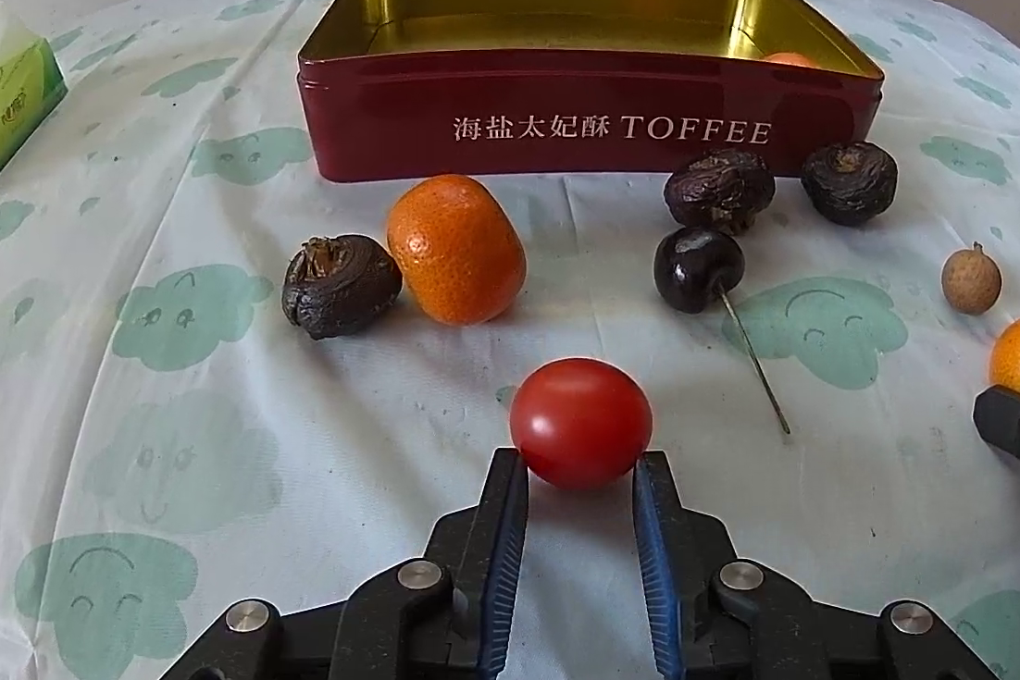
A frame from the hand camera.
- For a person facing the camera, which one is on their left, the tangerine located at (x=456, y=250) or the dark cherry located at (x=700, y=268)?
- The dark cherry.
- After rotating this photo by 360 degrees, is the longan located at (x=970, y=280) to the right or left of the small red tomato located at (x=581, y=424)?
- Right.
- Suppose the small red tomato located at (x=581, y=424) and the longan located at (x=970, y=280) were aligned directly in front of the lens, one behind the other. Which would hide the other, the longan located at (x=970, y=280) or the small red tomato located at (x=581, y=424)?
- The small red tomato.
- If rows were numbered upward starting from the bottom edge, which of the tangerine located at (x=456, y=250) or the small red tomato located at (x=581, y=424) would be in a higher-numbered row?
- The tangerine.
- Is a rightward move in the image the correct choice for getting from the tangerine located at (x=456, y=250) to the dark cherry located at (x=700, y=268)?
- Yes.
